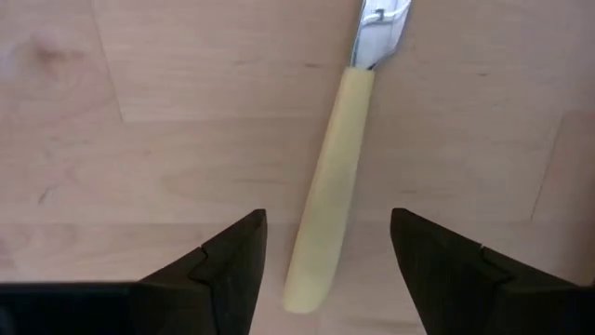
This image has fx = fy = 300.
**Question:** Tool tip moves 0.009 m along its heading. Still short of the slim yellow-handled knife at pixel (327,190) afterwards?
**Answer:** Yes

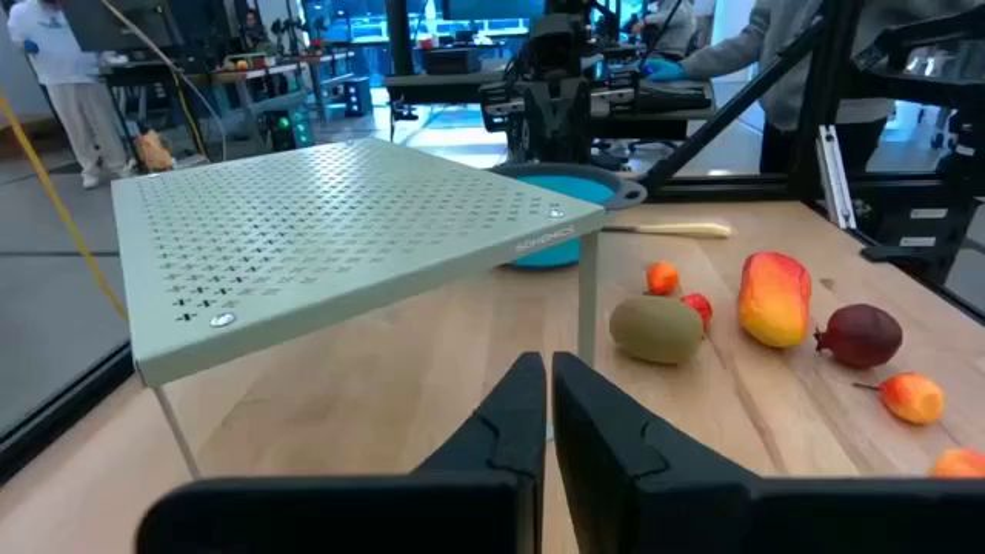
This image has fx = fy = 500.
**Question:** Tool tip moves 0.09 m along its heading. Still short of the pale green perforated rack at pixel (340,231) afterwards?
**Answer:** Yes

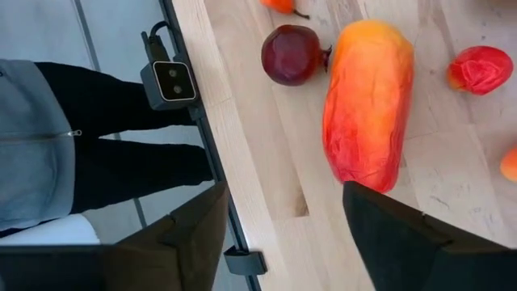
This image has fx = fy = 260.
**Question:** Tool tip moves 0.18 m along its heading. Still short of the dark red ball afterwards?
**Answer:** No

